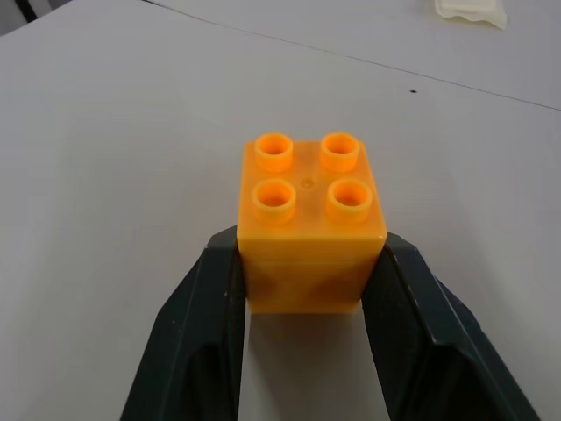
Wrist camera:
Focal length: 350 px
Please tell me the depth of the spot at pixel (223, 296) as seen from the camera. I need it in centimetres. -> Somewhere near 6.2 centimetres.
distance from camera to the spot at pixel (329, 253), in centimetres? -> It's about 7.4 centimetres away.
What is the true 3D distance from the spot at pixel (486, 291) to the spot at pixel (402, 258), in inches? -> Around 1.7 inches, point to point.
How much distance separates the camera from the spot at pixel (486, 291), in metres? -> Looks like 0.097 metres.
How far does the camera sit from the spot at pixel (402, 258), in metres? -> 0.071 metres.
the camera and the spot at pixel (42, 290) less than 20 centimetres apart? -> yes
